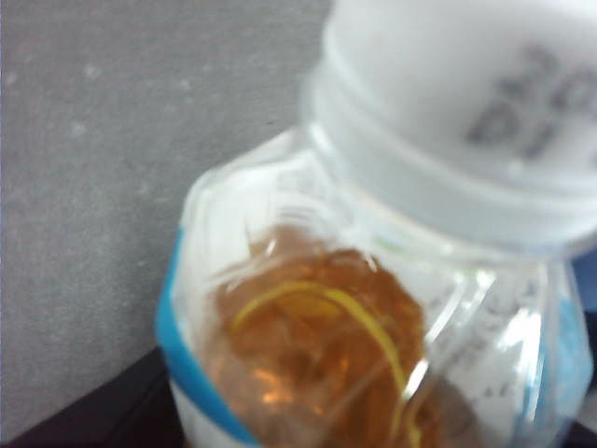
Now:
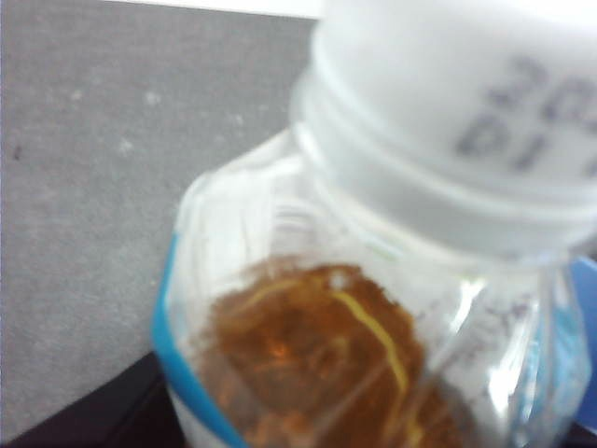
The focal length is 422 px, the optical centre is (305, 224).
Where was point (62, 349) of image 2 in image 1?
[75, 337]
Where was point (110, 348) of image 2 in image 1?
[118, 328]
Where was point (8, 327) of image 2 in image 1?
[19, 326]
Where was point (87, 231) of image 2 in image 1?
[65, 224]
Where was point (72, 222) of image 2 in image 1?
[48, 217]
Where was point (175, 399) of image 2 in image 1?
on the gripper
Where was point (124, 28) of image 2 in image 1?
out of view
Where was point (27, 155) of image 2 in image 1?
out of view
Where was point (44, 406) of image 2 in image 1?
[73, 388]
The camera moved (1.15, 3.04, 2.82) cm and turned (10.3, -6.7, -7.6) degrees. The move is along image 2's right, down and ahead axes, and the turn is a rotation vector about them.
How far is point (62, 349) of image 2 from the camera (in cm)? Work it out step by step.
Same point in image 1: (75, 337)
Lens distortion: small
With the camera's turn undone = (75, 337) rotated by (-10.3, 6.7, 7.6) degrees = (107, 385)
Shift in x = 107 − 62 = 45 px
Pixels from centre = 107 − 305 = -198 px
Depth = (focal length × move right − pixels from centre × move ahead) ÷ shift = (422 × 1.15 − (-198) × 2.82) ÷ 45 = (485.3 − (-558.36)) ÷ 45 = 1043.66 ÷ 45 = 23.2 cm
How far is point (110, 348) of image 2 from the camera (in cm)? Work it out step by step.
Same point in image 1: (118, 328)
Lens distortion: small
With the camera's turn undone = (118, 328) rotated by (-10.3, 6.7, 7.6) degrees = (149, 382)
Shift in x = 149 − 110 = 39 px
Pixels from centre = 149 − 305 = -156 px
Depth = (focal length × move right − pixels from centre × move ahead) ÷ shift = (422 × 1.15 − (-156) × 2.82) ÷ 39 = (485.3 − (-439.92)) ÷ 39 = 925.22 ÷ 39 = 23.7 cm
